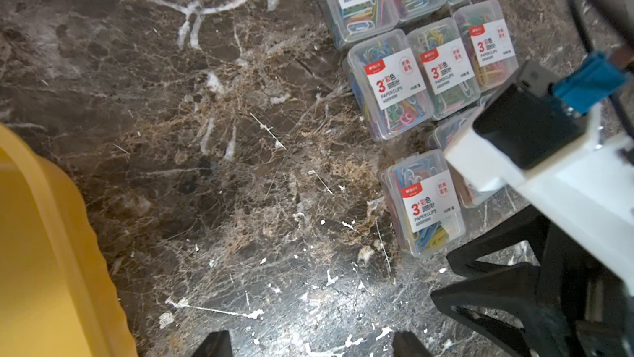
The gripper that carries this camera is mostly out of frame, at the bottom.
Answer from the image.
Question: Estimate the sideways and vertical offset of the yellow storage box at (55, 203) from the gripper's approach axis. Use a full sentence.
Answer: The alignment correction needed for the yellow storage box at (55, 203) in the gripper's frame is 3.9 inches to the left and 1.3 inches up.

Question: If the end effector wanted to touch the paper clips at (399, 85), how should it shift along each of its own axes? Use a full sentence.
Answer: Measured from the fingertips in the gripper frame, the paper clips at (399, 85) lie 2.7 inches to the right, 2.1 inches up and 6.3 inches forward.

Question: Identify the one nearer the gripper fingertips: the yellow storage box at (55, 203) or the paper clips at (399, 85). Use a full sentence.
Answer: Of the yellow storage box at (55, 203) and the paper clips at (399, 85), the one the claw is nearest to is the yellow storage box.

